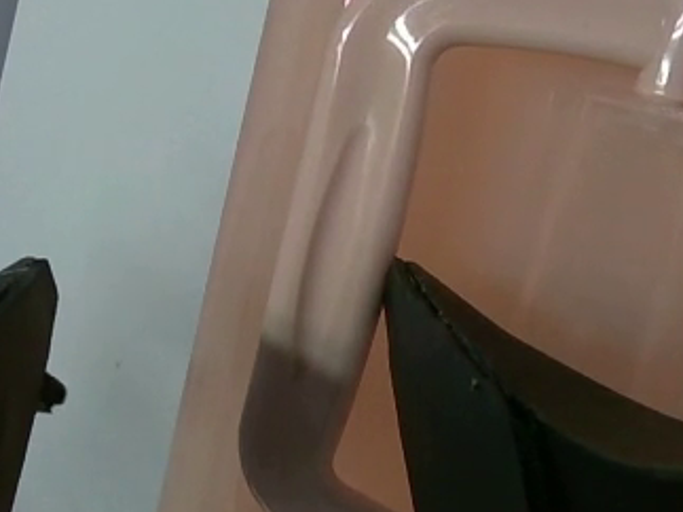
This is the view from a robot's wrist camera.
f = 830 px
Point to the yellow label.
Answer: I don't see the yellow label anywhere in the frame.
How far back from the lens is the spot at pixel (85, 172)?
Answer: 59.7 centimeters, roughly.
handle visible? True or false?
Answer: true
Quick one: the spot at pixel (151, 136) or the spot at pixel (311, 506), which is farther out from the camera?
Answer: The spot at pixel (151, 136) is further.
